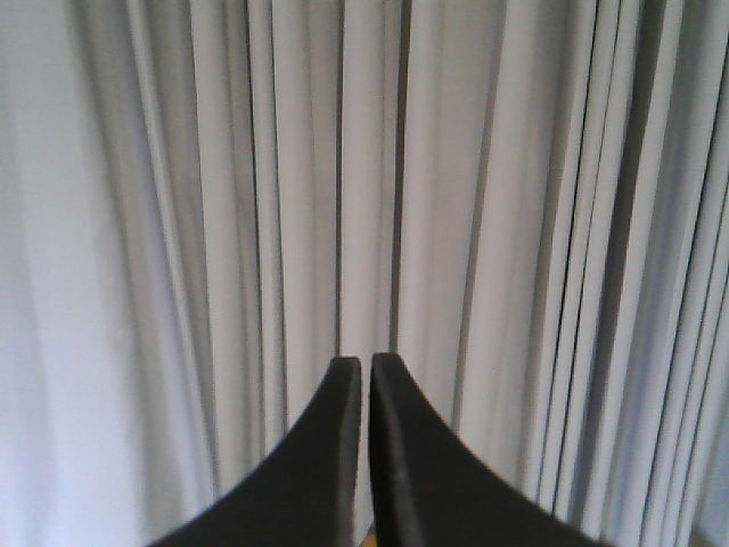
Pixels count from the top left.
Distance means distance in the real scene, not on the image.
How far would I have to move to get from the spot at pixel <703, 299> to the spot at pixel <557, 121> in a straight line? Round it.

44 cm

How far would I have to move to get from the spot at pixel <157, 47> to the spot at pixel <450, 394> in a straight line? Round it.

84 cm

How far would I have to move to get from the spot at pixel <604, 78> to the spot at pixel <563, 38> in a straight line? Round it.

10 cm

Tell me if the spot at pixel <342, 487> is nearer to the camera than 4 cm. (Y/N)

N

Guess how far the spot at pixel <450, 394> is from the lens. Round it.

118 cm

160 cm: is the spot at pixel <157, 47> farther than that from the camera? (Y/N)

N

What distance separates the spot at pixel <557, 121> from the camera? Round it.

100 cm

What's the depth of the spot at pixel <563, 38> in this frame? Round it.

97 cm

